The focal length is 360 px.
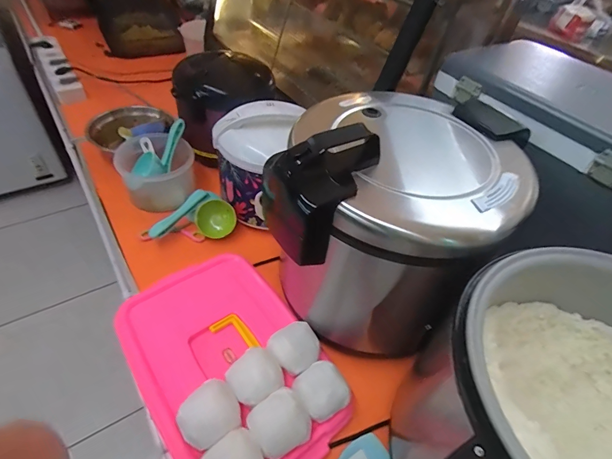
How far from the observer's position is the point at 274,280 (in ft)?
2.58

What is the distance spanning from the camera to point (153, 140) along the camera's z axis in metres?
0.89

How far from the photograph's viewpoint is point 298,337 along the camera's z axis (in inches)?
24.63

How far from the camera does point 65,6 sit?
1.57 m

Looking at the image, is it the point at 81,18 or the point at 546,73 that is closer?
the point at 546,73

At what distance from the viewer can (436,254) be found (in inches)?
17.64

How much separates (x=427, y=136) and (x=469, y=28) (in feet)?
1.46

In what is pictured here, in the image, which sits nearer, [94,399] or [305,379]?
[305,379]

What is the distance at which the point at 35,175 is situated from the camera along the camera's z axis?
1776 millimetres

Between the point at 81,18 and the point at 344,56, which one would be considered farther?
the point at 81,18

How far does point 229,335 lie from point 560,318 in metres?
0.54

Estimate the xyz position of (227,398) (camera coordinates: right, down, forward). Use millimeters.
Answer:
(-119, 256, 542)

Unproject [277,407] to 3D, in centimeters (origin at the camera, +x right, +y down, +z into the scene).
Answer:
(-4.2, 26.2, 52.7)

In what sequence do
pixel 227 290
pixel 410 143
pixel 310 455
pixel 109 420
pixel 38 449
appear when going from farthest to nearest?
1. pixel 109 420
2. pixel 227 290
3. pixel 410 143
4. pixel 310 455
5. pixel 38 449

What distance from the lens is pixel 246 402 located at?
0.56 m

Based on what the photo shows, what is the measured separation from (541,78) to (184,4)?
1746mm

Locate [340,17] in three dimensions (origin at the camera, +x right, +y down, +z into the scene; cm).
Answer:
(9.8, -60.3, 101.9)

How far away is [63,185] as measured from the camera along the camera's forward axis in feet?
5.76

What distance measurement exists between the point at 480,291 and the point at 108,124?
105.0 cm

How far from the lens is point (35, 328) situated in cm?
142.5

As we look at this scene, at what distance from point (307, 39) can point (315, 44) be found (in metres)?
0.04

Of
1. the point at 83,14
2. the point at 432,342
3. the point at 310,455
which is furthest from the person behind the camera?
the point at 83,14

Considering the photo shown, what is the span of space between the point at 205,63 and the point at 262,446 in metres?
0.82
